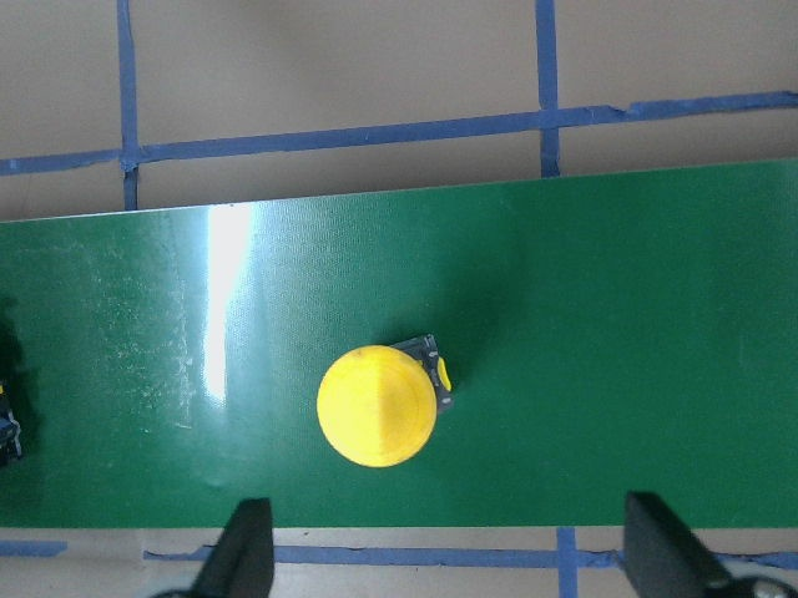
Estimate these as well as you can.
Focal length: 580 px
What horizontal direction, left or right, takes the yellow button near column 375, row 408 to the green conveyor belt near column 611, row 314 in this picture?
Right.
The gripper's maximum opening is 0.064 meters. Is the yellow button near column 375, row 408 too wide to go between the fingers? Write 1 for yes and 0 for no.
0
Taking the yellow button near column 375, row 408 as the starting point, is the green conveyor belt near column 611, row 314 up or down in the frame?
Up.
